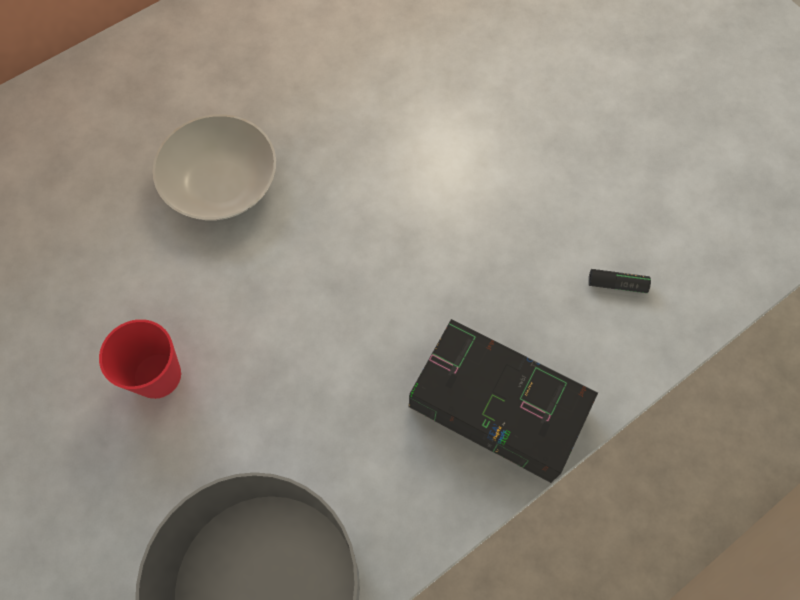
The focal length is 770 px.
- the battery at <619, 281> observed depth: 0.919 metres
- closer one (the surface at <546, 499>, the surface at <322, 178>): The surface at <322, 178>
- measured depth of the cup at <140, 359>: 0.889 metres
